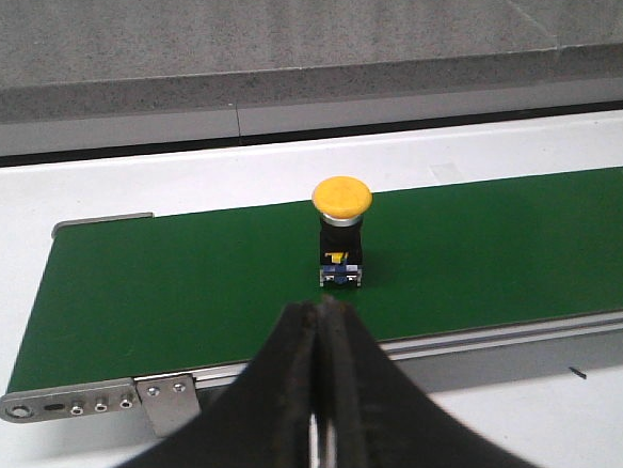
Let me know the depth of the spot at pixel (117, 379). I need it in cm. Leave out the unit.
32.3
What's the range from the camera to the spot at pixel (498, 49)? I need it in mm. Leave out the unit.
593
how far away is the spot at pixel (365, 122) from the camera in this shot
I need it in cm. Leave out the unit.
63.7
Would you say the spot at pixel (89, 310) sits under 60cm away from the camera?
yes
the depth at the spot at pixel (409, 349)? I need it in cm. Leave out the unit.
34.5
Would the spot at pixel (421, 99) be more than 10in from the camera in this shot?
yes
